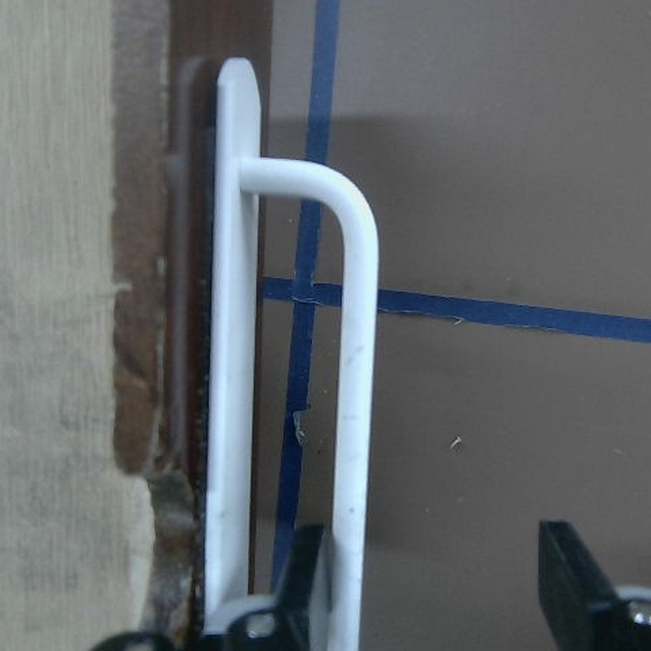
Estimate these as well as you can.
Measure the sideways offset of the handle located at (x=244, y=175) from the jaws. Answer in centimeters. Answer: 4.2 cm to the left
